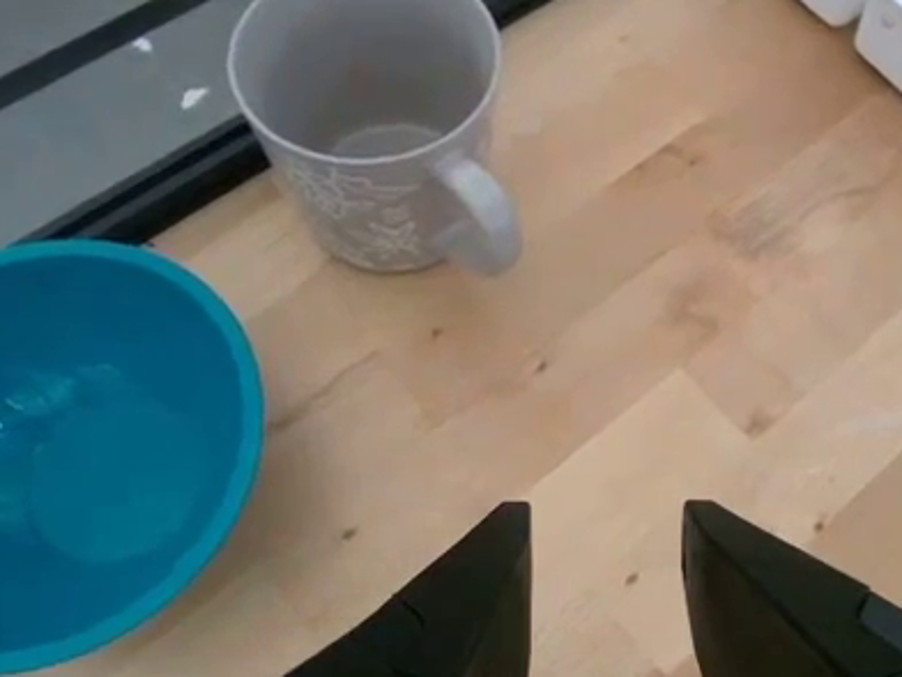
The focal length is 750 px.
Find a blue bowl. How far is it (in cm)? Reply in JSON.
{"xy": [17, 461], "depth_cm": 29.8}
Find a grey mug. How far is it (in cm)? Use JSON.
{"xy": [373, 118], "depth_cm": 36.2}
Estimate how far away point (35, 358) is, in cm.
29.0
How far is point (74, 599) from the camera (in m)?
0.275
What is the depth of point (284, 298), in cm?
34.5
